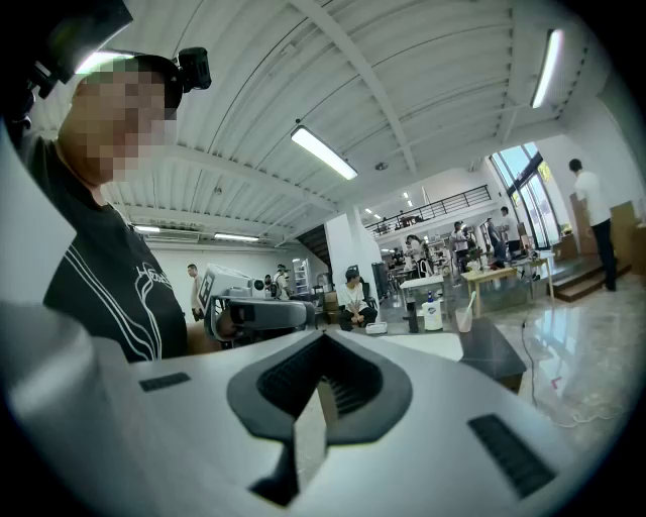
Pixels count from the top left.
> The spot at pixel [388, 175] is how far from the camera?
252.0 cm
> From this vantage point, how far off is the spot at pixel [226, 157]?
151.4 cm
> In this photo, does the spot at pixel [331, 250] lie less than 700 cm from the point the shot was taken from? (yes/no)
yes
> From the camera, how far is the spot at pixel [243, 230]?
363.3 cm
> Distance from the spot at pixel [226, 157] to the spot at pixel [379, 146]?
206.0 cm
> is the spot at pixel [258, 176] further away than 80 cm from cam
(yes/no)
yes
